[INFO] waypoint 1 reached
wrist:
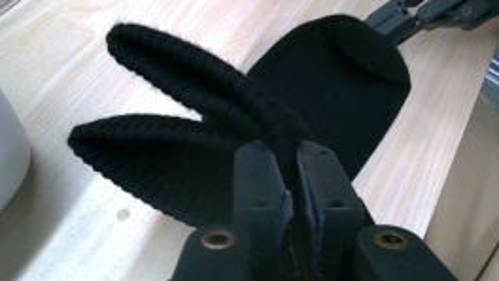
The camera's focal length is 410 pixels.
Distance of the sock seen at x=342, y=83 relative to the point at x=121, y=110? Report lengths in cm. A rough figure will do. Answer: 13 cm
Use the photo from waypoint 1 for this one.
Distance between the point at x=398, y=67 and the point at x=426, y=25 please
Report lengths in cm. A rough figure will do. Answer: 3 cm
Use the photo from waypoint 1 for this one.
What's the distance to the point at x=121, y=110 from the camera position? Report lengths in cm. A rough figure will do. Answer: 23 cm
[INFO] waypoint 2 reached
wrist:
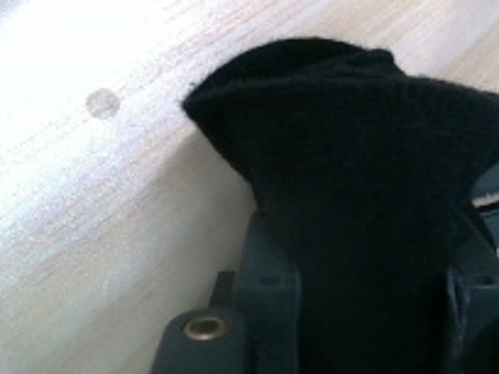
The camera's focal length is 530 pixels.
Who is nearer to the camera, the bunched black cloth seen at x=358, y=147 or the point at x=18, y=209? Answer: the bunched black cloth seen at x=358, y=147
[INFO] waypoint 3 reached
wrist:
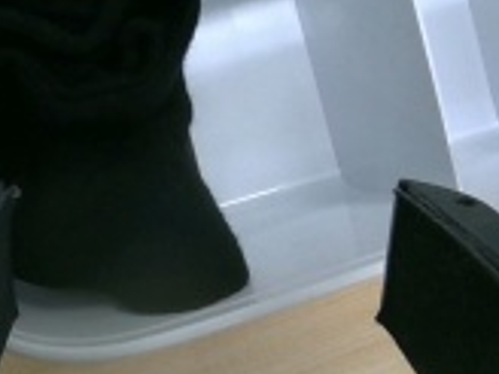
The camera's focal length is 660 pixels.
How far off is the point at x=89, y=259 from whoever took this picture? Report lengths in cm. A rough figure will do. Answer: 13 cm
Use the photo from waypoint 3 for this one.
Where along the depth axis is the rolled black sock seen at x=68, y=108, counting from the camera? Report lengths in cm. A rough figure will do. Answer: 12 cm
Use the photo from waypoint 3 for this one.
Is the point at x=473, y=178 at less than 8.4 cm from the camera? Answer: no
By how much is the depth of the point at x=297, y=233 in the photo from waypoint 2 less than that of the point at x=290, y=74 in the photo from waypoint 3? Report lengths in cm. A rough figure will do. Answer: 14 cm
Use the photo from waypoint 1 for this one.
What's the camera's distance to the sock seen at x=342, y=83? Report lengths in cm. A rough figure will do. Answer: 25 cm
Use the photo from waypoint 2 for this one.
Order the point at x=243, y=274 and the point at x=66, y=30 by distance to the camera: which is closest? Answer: the point at x=243, y=274
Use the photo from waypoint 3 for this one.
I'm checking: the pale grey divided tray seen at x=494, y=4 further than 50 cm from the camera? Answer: no
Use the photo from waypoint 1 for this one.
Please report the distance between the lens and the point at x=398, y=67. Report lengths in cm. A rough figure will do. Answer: 26 cm
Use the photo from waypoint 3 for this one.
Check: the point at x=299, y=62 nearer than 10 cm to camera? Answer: no
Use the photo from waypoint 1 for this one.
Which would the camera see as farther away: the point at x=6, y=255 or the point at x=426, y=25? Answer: the point at x=426, y=25
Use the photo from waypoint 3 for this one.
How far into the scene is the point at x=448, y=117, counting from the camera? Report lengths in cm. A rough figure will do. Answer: 24 cm
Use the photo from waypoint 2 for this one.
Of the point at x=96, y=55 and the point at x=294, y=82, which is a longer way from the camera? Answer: the point at x=96, y=55
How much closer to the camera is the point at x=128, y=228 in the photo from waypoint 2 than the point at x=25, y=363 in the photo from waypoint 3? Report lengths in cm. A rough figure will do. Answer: 7 cm
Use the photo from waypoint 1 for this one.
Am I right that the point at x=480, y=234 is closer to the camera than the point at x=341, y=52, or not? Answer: no
